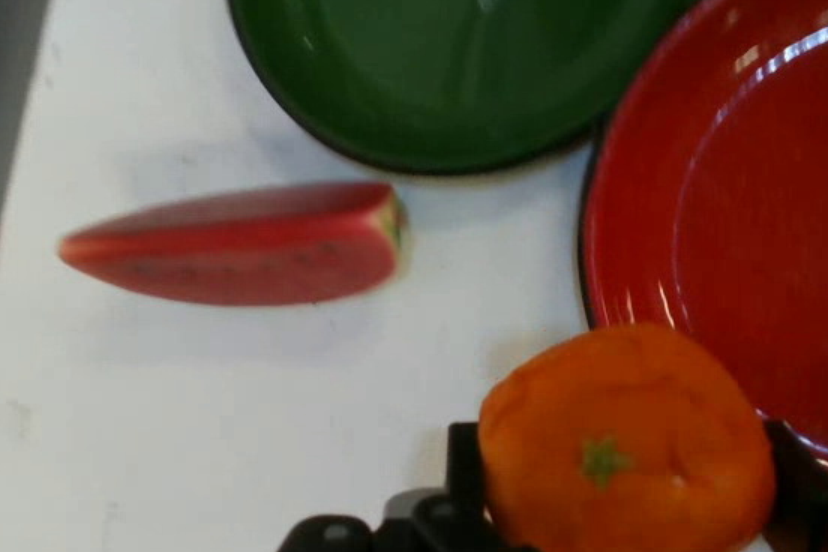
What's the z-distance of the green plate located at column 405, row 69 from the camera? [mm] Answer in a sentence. The distance between the lens and the green plate located at column 405, row 69 is 415 mm.
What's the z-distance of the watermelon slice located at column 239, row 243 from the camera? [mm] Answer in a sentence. The distance between the lens and the watermelon slice located at column 239, row 243 is 364 mm.
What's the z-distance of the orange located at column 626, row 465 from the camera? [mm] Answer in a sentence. The distance between the lens and the orange located at column 626, row 465 is 151 mm.
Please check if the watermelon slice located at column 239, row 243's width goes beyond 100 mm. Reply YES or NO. NO
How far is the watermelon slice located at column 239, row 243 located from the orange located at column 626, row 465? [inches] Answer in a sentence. The vector from the watermelon slice located at column 239, row 243 to the orange located at column 626, row 465 has a length of 9.7 in.
